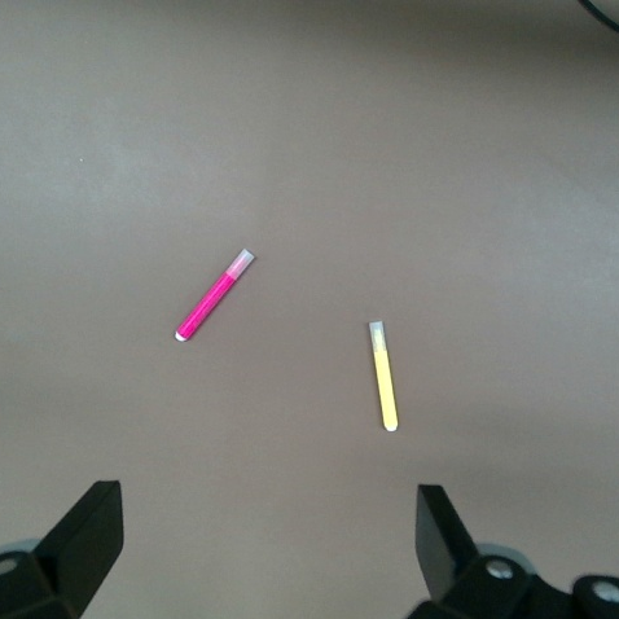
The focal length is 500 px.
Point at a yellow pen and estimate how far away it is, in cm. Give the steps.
Pixel: (377, 329)
Edges: (375, 321), (391, 430)
Apparent size = sqrt((391 - 375)^2 + (430 - 321)^2) = 110 px
True size ≈ 13.3 cm
Depth = focal length * true size / apparent size = 500 * 13.3 / 110 = 60.5 cm
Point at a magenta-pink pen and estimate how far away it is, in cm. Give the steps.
Pixel: (245, 258)
Edges: (178, 340), (249, 252)
Apparent size = sqrt((249 - 178)^2 + (340 - 252)^2) = 113 px
True size ≈ 13.3 cm
Depth = focal length * true size / apparent size = 500 * 13.3 / 113 = 58.8 cm
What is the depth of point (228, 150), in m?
0.578
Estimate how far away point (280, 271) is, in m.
0.590
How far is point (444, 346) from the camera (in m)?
0.596
